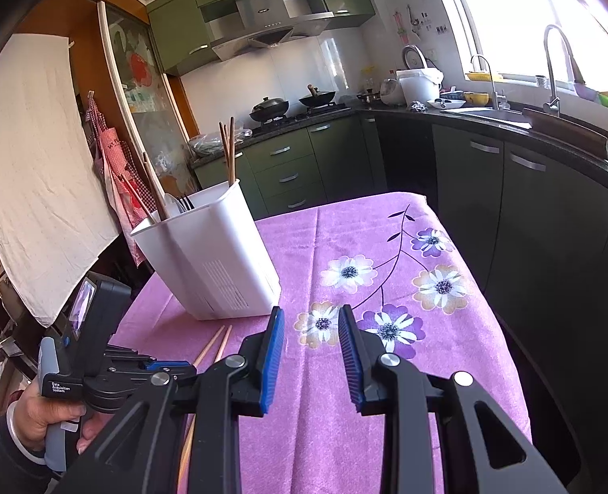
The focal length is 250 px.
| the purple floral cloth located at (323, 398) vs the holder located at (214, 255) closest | The purple floral cloth. |
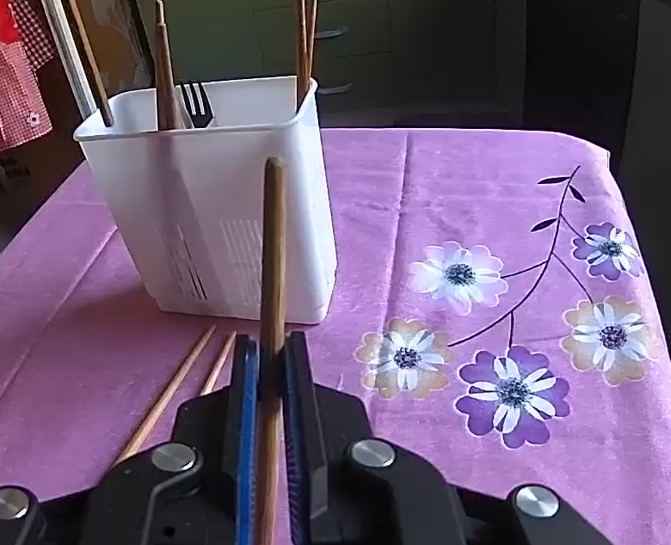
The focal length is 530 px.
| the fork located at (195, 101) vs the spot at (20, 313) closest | The fork located at (195, 101). |
